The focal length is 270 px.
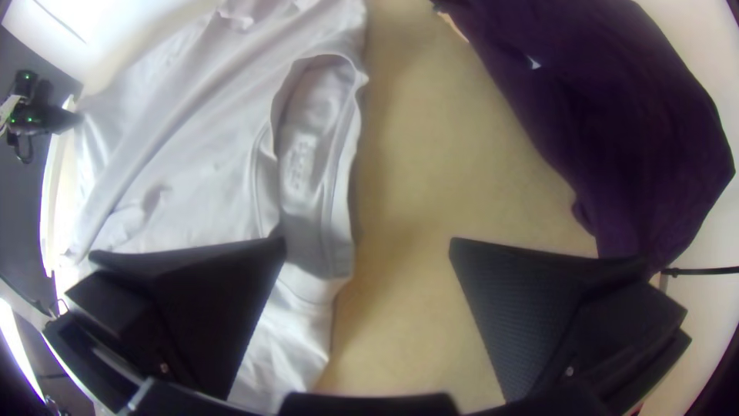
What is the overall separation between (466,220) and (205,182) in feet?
0.776

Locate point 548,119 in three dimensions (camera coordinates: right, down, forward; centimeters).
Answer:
(12.7, -4.1, 15.4)

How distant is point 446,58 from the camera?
22.0 centimetres

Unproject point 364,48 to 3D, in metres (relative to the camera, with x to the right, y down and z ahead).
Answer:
(-0.005, -0.123, 0.233)

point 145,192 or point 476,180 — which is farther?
point 145,192

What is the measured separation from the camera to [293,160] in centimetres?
21.1

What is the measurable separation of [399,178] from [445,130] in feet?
0.177

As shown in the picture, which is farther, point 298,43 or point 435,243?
point 298,43

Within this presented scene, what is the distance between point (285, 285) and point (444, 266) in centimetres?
11.5

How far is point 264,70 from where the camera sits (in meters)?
0.244

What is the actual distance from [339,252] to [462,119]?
0.142 metres

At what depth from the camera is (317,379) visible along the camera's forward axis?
17.0 centimetres

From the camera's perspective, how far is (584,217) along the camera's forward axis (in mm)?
154

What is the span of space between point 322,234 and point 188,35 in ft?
1.194

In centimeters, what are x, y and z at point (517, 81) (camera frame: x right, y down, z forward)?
(11.1, -7.2, 16.8)

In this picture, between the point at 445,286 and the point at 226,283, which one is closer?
the point at 226,283

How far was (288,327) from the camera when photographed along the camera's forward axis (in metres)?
0.164

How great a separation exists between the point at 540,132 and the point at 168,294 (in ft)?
0.708

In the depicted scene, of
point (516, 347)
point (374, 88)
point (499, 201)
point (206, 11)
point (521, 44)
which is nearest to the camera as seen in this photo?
point (516, 347)

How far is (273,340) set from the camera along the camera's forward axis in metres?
0.180

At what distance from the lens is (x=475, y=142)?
199 millimetres

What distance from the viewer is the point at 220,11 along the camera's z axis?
0.289 meters

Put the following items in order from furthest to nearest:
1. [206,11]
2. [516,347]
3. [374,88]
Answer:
[206,11] > [374,88] > [516,347]
